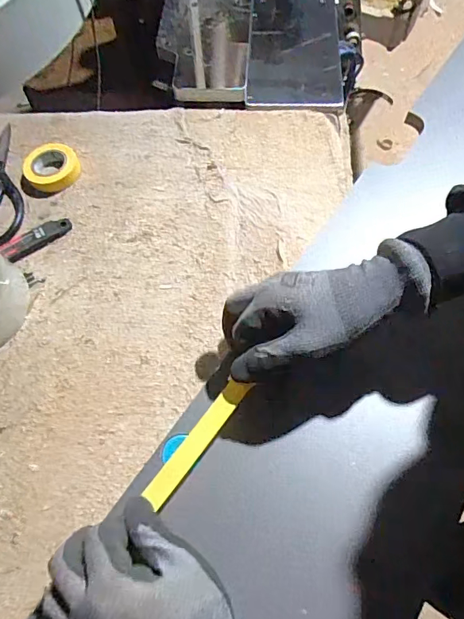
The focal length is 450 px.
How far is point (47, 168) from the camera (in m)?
0.54
